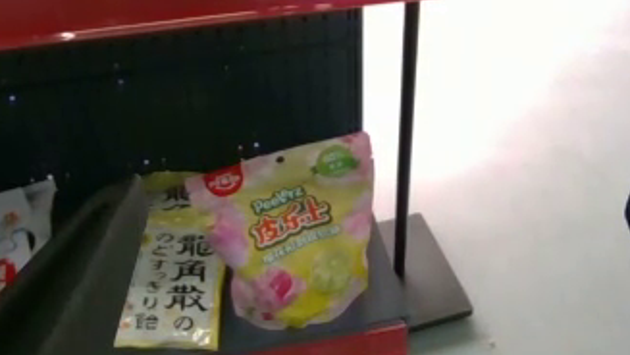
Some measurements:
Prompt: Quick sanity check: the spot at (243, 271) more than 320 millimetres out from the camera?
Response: Yes.

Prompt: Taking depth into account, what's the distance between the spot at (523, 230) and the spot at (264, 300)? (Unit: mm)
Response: 1024

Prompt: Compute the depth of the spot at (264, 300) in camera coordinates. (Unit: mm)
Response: 636

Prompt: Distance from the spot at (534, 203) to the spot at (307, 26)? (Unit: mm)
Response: 995

